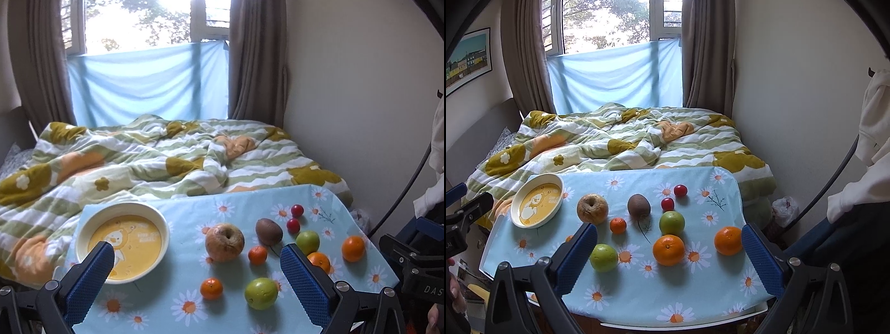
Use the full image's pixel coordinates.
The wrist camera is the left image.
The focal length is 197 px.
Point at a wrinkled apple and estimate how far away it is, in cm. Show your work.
Position in the image: (224, 243)
Edge pixels: (205, 246), (244, 238)
Span in pixels = √((244 − 205)² + (246 − 238)²) = 40 px
Actual span ≈ 6.9 cm
Depth = focal length × actual span / span in pixels = 197 × 6.9 / 40 = 34.0 cm
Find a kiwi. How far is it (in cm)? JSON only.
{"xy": [269, 231], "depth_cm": 36.7}
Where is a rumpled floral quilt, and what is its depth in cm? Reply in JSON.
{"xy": [135, 164], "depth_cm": 88.0}
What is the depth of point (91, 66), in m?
1.178
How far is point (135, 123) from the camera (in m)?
1.279
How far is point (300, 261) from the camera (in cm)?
8.7
